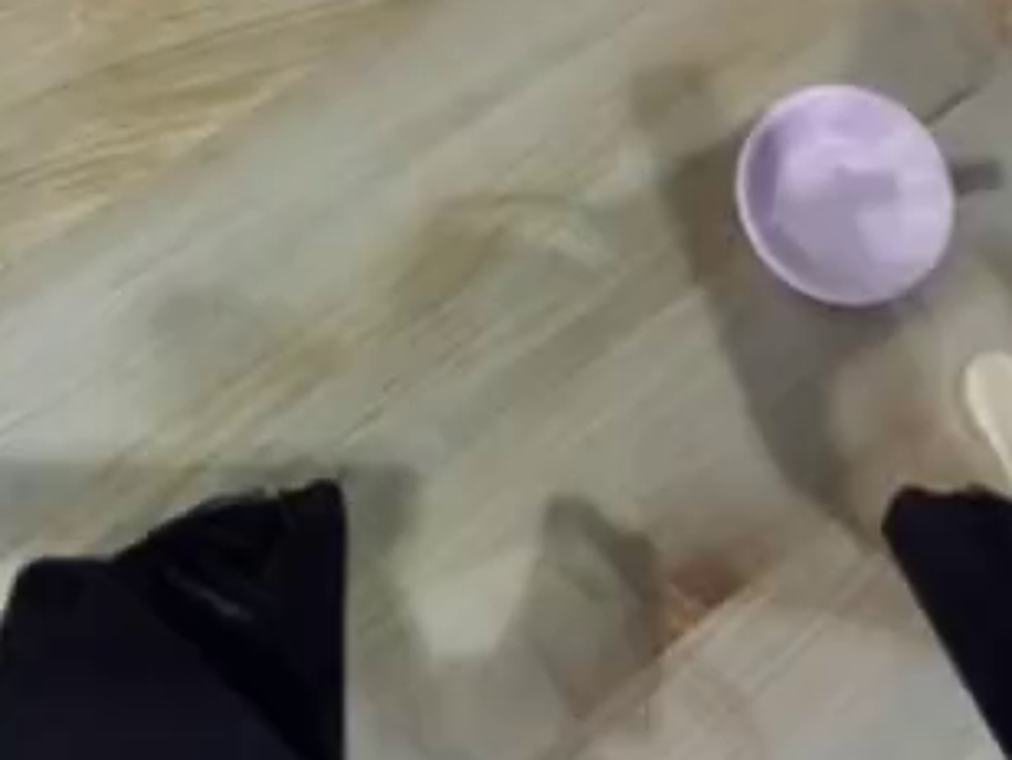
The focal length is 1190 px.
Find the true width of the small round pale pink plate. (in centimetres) 10 centimeters.
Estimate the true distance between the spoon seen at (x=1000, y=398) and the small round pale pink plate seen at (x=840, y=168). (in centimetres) 12 centimeters.
